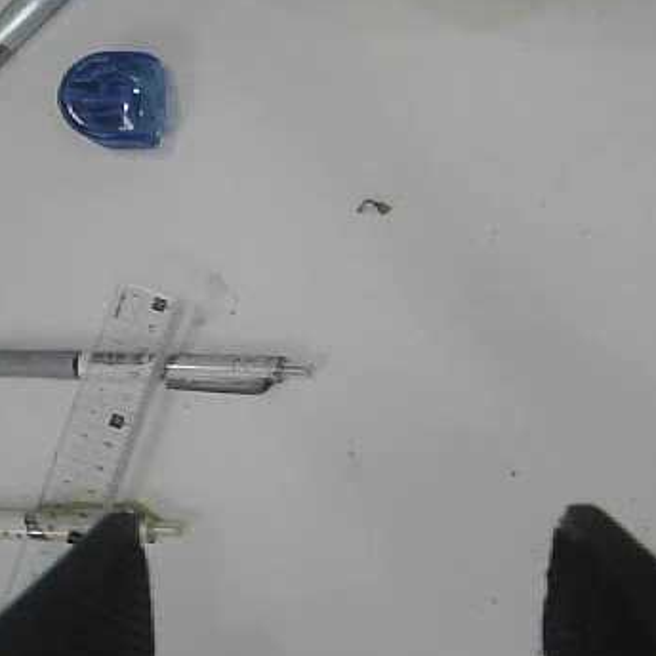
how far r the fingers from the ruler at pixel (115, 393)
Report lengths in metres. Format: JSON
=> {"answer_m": 0.275}
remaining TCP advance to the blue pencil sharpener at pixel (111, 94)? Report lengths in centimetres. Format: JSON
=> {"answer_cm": 28.6}
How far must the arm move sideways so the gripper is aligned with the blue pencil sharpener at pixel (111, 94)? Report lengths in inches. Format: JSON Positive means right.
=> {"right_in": -3.4}
